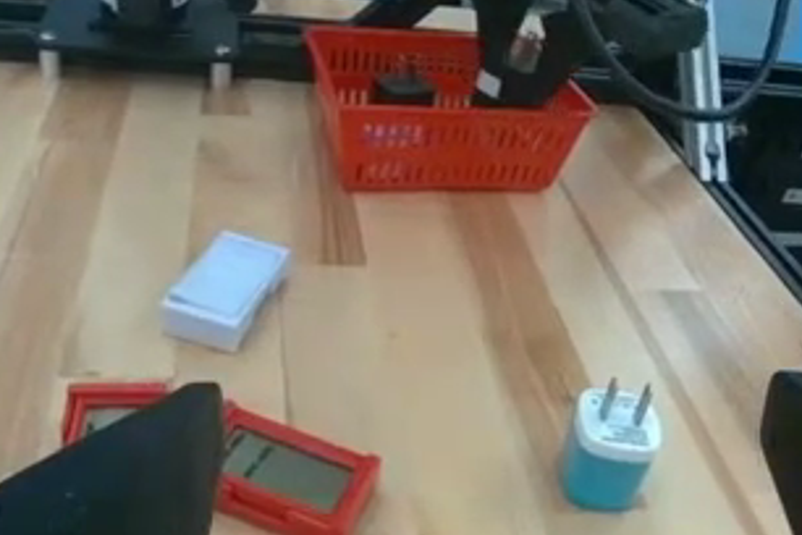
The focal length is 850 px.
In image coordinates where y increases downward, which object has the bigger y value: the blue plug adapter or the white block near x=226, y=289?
the blue plug adapter

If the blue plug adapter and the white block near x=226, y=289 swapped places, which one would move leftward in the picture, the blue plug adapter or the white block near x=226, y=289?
the blue plug adapter

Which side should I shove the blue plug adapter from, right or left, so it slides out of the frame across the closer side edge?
left

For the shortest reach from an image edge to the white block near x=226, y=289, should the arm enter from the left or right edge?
left

